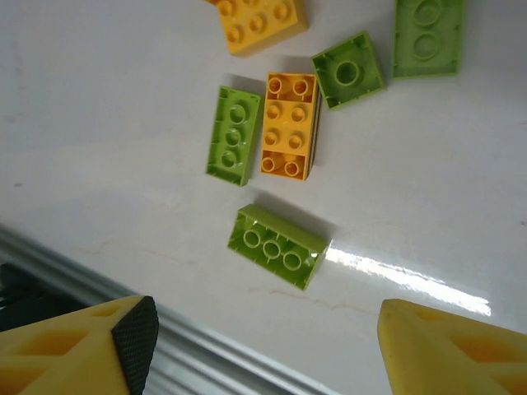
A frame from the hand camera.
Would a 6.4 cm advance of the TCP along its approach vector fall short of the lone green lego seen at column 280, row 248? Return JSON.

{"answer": true}

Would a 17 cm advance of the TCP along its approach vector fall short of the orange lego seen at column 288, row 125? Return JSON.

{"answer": false}

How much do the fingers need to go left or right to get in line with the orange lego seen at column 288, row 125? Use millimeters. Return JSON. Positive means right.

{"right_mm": 14}

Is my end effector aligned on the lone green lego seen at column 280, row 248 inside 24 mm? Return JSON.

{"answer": false}

